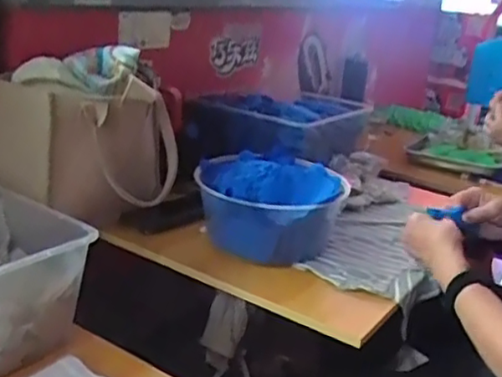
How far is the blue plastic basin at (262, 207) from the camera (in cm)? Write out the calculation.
Edge pixels: (197, 184), (349, 185)
Physical size ≈ 23.1 cm
Size in pixels = sqrt((349 - 197)^2 + (185 - 184)^2) = 152 px
Focal length ≈ 610 px
Distance = focal length * physical size / size in pixels = 610 * 23.1 / 152 = 92.7 cm
